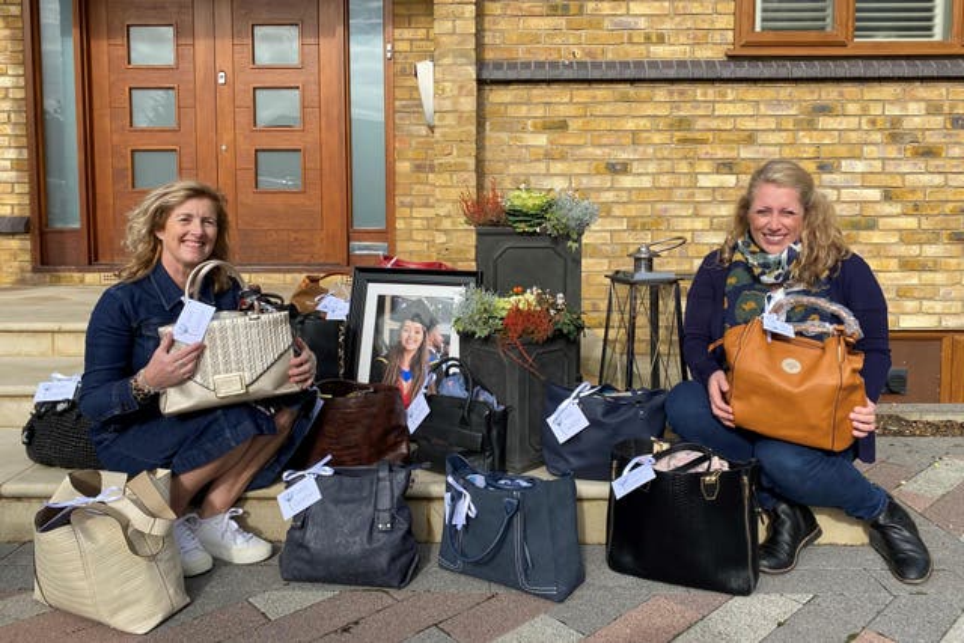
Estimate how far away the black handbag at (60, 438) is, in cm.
313.3
